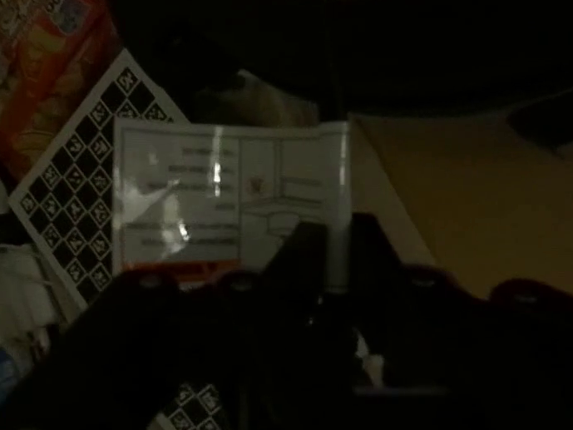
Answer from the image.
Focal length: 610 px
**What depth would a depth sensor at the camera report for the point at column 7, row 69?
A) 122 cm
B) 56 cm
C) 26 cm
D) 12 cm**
B

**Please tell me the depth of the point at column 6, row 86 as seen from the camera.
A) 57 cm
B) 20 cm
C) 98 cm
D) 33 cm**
A

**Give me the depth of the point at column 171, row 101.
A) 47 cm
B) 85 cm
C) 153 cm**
A

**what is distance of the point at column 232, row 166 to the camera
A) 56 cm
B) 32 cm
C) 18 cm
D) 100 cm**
C

